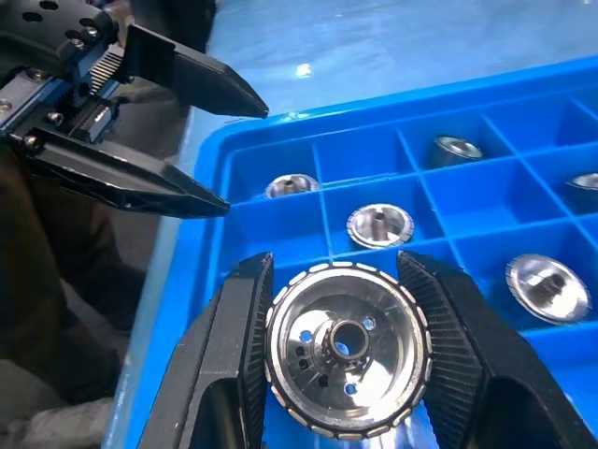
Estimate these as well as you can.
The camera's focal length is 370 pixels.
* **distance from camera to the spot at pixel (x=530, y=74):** 211 mm
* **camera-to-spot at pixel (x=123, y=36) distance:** 162 mm
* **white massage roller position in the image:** not in view
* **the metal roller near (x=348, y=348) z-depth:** 79 mm
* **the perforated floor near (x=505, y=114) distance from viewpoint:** perforated floor not visible
